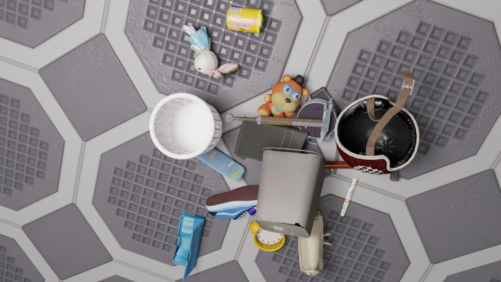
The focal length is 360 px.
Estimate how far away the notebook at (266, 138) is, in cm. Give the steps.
Opposite edges: (237, 138), (302, 148)
Physical size across the view ≈ 21.6 cm
Size in pixels = √((302 − 237)² + (148 − 138)²) = 66 px
Depth = focal length × physical size ÷ size in pixels = 360 × 21.6 ÷ 66 = 117.8 cm
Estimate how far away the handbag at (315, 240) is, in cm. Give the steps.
Opposite edges: (322, 216), (302, 271)
Physical size across the view ≈ 19.9 cm
Size in pixels = √((322 − 302)² + (271 − 216)²) = 59 px
Depth = focal length × physical size ÷ size in pixels = 360 × 19.9 ÷ 59 = 121.4 cm
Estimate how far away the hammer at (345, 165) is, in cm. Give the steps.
Opposite edges: (324, 163), (399, 177)
Physical size across the view ≈ 25.1 cm
Size in pixels = √((399 − 324)² + (177 − 163)²) = 76 px
Depth = focal length × physical size ÷ size in pixels = 360 × 25.1 ÷ 76 = 118.9 cm
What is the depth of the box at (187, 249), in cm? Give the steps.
Opposite edges: (196, 214), (183, 279)
Physical size across the view ≈ 24.6 cm
Size in pixels = √((196 − 183)² + (279 − 214)²) = 66 px
Depth = focal length × physical size ÷ size in pixels = 360 × 24.6 ÷ 66 = 134.2 cm
